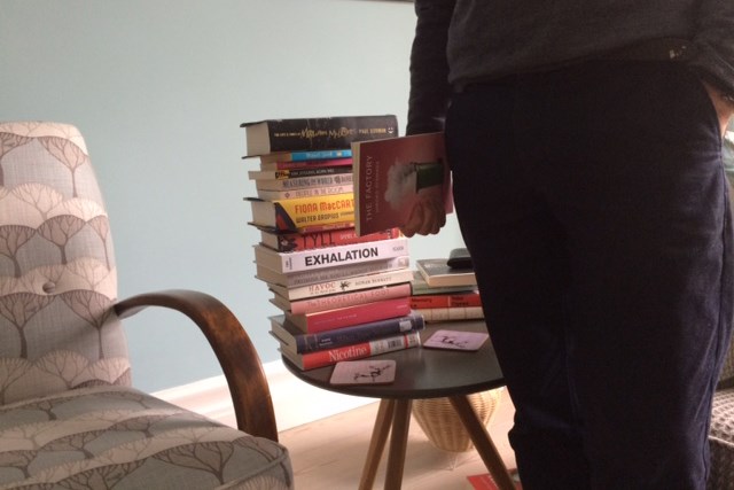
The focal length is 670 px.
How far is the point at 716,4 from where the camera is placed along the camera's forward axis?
23.0 inches

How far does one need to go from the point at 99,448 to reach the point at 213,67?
99cm

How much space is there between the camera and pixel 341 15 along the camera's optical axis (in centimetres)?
173

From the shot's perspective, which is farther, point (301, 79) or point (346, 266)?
point (301, 79)

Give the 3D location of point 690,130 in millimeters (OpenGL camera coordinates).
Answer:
(291, 103, -603)

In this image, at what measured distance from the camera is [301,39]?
1.67 metres

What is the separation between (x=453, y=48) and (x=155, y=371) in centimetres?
110

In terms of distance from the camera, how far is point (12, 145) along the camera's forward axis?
114 centimetres

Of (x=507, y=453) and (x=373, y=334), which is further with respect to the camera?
(x=507, y=453)

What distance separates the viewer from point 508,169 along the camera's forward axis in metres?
0.74

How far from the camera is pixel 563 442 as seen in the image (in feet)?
2.72

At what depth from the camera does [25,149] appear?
115cm

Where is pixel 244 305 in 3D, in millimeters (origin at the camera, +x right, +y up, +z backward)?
(-308, -153, -1688)

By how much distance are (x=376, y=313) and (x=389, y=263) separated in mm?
87

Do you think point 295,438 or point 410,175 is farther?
point 295,438

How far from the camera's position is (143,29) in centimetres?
147

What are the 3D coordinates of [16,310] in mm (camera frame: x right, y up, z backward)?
(-579, -108, -1107)

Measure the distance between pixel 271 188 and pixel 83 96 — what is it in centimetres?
62

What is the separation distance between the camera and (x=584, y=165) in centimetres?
66

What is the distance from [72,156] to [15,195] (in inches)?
4.7

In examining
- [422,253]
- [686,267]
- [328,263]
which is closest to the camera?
[686,267]

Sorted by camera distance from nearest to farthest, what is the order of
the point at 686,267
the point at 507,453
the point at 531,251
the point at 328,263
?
1. the point at 686,267
2. the point at 531,251
3. the point at 328,263
4. the point at 507,453

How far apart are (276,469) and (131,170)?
3.00 ft
